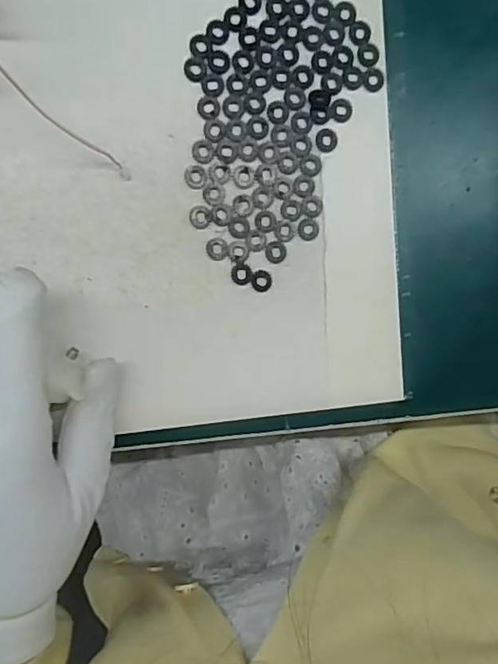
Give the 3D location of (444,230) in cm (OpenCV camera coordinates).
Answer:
(10.0, -5.1, 29.2)

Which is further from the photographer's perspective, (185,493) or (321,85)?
(185,493)

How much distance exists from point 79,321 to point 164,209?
67 millimetres

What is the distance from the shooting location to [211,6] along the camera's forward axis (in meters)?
0.273

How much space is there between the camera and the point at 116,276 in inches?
10.80

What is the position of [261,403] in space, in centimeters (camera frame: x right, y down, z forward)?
(0.7, 3.7, 28.5)

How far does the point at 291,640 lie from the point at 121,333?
0.158 metres

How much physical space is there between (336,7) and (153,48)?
0.087m

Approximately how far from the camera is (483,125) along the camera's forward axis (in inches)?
11.45

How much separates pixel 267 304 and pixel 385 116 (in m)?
0.108

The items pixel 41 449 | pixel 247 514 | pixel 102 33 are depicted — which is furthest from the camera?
pixel 247 514

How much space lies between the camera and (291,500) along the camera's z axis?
316 millimetres

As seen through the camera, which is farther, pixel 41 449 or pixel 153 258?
pixel 153 258

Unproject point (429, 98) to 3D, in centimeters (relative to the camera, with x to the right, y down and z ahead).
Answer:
(8.9, -11.3, 28.7)

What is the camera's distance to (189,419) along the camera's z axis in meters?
0.278

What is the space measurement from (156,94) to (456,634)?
0.263 metres

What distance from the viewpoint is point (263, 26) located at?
0.276m

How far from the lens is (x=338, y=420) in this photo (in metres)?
0.292

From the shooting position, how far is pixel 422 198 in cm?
29.0

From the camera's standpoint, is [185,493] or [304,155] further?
[185,493]

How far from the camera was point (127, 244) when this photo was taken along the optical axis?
27.5cm

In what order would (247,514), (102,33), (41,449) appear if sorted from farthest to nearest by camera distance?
(247,514), (102,33), (41,449)

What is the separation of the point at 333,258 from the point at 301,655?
183 millimetres
